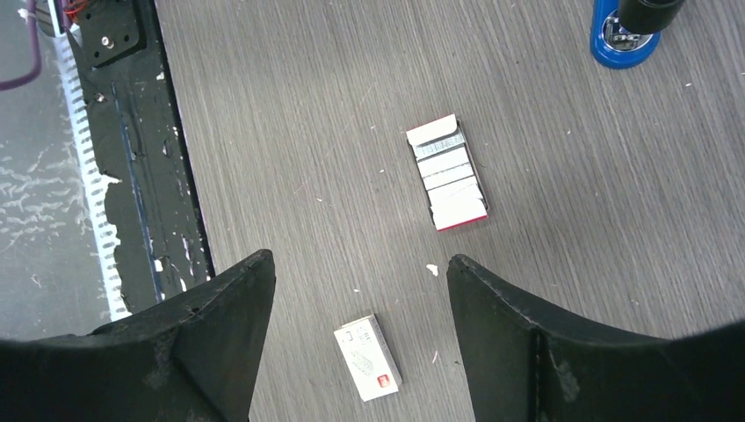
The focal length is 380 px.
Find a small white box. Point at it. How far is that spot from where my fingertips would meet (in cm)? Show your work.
Where the fingertips would meet: pixel (360, 262), depth ≈ 14.9 cm
Small white box: pixel (363, 346), depth ≈ 28.0 cm
Forward = object depth - fingertip depth = 28.0 - 14.9 = 13.1 cm
Right of the fingertips ≈ 0.0 cm
Down from the fingertips ≈ 7.9 cm
Straight-line distance = √(forward² + right² + down²) = √(13.1² + 0.0² + 7.9²) = 15.3 cm
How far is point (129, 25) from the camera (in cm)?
35.6
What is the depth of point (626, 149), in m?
0.241
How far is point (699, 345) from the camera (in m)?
0.041
